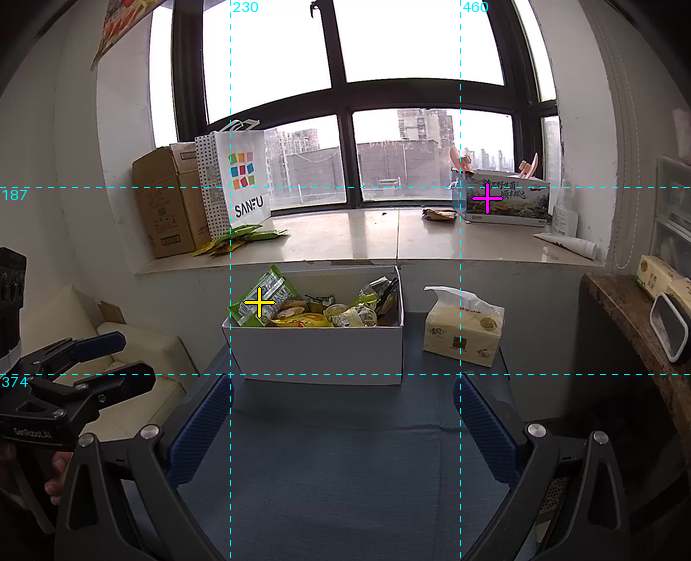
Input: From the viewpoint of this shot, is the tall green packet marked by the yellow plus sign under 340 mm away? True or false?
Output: false
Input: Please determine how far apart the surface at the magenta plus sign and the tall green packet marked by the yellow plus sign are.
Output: approx. 702 mm
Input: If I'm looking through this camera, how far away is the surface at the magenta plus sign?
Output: approx. 677 mm
